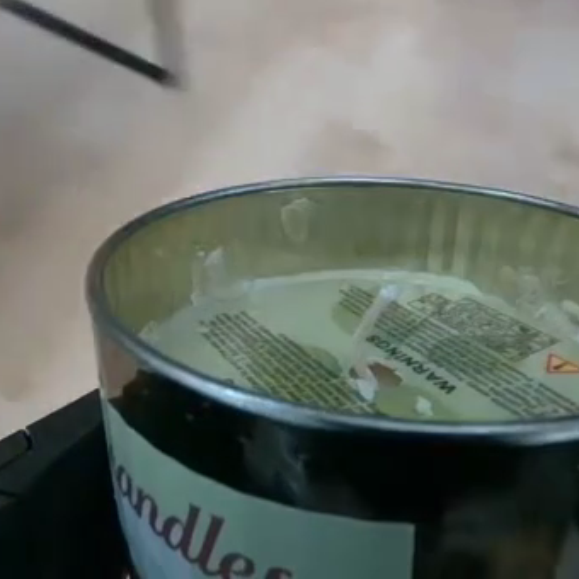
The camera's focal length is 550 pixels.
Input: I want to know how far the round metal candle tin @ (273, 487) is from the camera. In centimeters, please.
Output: 5.6
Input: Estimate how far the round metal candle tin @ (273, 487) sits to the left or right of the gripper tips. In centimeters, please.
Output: 1.3 left
